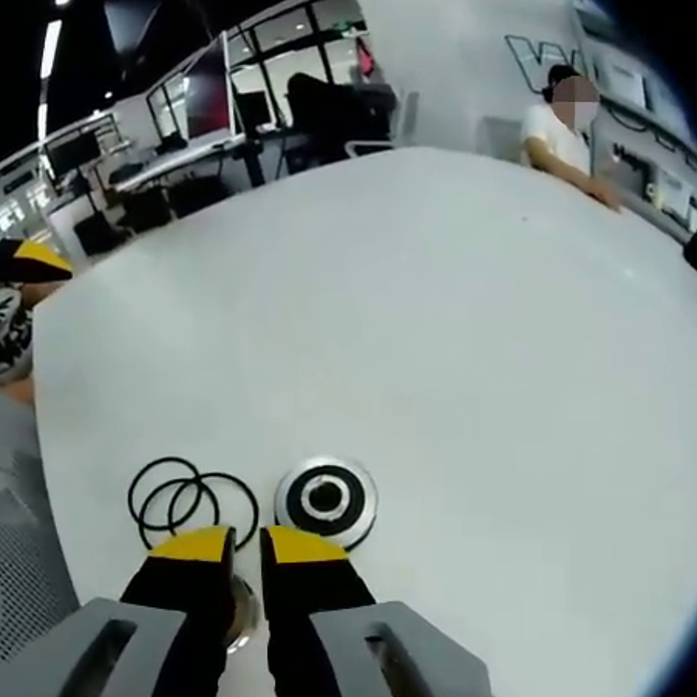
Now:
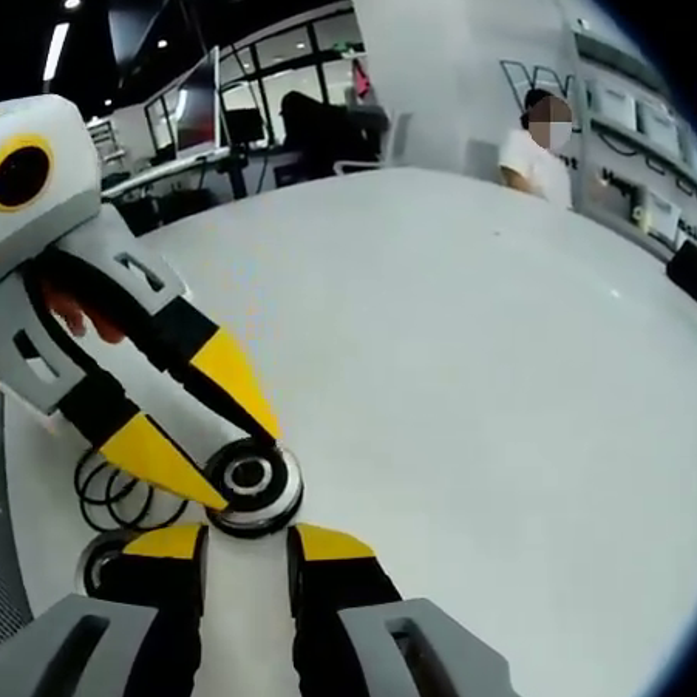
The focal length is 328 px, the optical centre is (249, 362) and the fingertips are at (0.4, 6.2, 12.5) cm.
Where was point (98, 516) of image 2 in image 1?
[158, 539]
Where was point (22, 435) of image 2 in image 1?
[64, 452]
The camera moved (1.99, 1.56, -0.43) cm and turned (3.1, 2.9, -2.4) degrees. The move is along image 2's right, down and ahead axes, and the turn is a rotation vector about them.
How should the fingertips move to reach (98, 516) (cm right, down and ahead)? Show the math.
Match in image 1: (158, 539)
Lens distortion: large, but it has little effect on this depth
Corrected for the turn = (158, 539) rotated by (-3.1, -2.9, 2.4) degrees = (129, 561)
Shift in y = 561 - 516 = 45 px
Pixels from centre = 561 - 362 = 199 px
Depth = (focal length * move down - pixels from centre * move ahead) / shift = (328 * 1.56 - 199 * (-0.43)) / 45 = (511.68 - (-85.57)) / 45 = 597.25 / 45 = 13.3 cm
Right of the camera ~ -7.3 cm
Down from the camera ~ 7.4 cm
From the fingertips = (right, down, depth) - fingertips = (-7.3, 7.4, 13.3) - (0.4, 6.2, 12.5) = (-7.7, 1.2, 0.8) cm
If I closed now, would that point be between the fingertips? no
